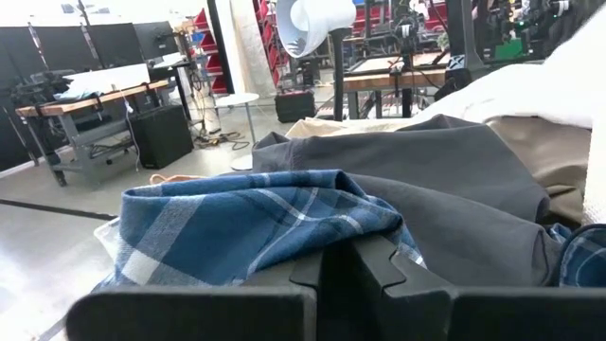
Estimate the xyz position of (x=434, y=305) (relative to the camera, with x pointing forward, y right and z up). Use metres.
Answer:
(0.041, 0.018, -0.018)

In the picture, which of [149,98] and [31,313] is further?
[149,98]

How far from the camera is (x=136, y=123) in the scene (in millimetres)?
3196

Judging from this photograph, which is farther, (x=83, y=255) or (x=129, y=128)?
(x=129, y=128)

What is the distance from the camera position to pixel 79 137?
3.00 metres

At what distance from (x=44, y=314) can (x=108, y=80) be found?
8.007 feet

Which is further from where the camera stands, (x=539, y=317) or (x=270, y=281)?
(x=270, y=281)

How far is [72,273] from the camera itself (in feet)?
6.19

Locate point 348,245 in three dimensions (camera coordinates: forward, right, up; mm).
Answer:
(81, 12, -19)

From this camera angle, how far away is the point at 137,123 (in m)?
3.19

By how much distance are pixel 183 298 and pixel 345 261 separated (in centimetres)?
5.6

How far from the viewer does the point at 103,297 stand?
0.04 m

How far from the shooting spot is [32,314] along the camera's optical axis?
1626mm

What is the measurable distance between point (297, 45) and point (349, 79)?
1.21 meters

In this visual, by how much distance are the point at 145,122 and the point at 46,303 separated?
1.93m

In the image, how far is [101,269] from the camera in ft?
6.18

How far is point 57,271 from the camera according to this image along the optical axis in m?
1.93

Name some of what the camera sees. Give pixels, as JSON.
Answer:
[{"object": "plaid shirt", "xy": [247, 223]}]
